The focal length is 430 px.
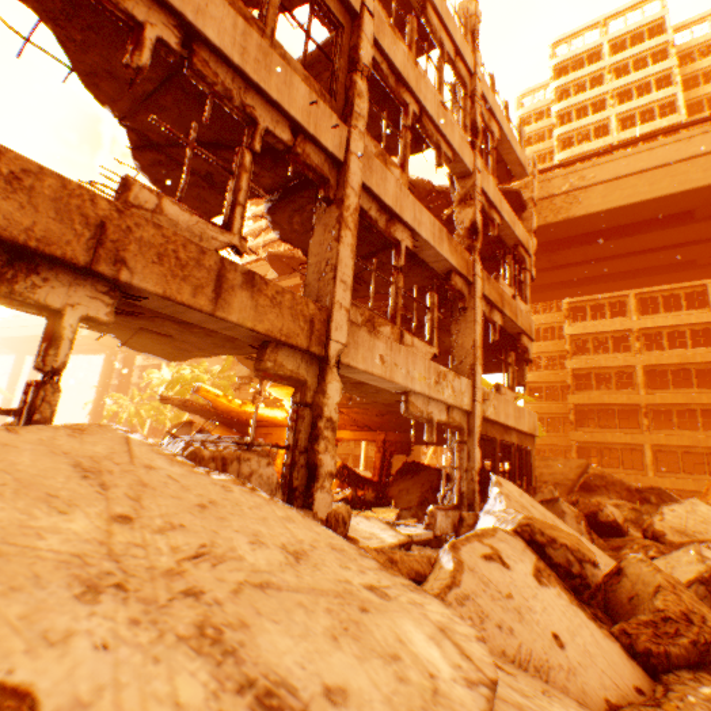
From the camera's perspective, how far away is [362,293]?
12.2 meters

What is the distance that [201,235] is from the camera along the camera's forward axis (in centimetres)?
440

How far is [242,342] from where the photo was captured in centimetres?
655

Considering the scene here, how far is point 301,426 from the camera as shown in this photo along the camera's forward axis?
545 centimetres

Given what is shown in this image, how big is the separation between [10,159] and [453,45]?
1146cm

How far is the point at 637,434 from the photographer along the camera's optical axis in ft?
113

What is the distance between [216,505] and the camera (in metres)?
2.46

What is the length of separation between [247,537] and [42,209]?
9.52 feet

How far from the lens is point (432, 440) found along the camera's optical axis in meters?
8.29

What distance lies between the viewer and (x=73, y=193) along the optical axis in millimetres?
3323

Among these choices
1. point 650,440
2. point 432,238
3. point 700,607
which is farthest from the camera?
point 650,440

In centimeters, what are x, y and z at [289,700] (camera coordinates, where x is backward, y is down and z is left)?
(-129, 98, 19)

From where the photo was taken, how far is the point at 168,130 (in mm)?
4263

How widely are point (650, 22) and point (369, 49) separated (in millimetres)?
50852

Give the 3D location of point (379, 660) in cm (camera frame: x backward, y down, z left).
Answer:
(-166, 111, -8)

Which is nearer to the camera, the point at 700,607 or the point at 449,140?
the point at 700,607

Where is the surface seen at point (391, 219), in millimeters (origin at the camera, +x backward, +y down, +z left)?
(-7699, -2458, -625)

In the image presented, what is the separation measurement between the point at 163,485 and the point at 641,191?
85.8ft

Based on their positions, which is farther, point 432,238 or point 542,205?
point 542,205

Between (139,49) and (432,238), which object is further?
(432,238)

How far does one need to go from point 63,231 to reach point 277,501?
105 inches

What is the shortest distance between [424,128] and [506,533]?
7991mm

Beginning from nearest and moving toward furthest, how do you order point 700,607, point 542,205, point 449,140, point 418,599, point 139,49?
1. point 418,599
2. point 139,49
3. point 700,607
4. point 449,140
5. point 542,205
